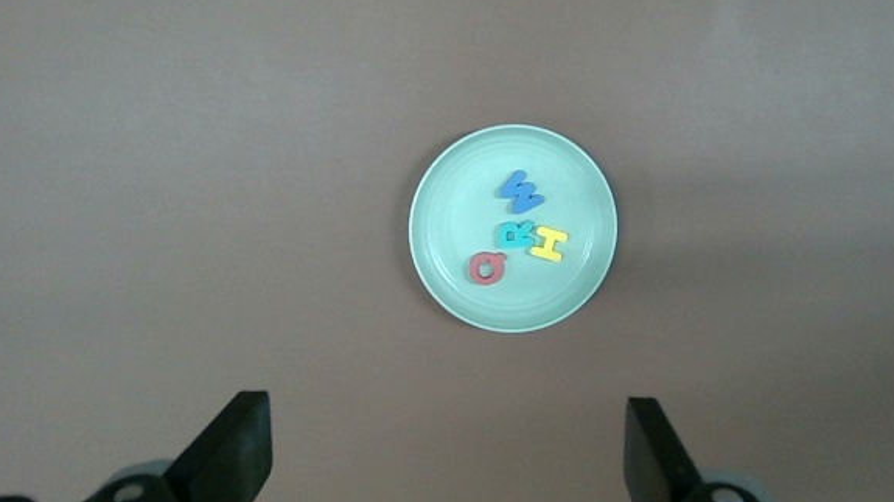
Distance from the fingertips to the pale green plate at 464,215: 42.7 centimeters.
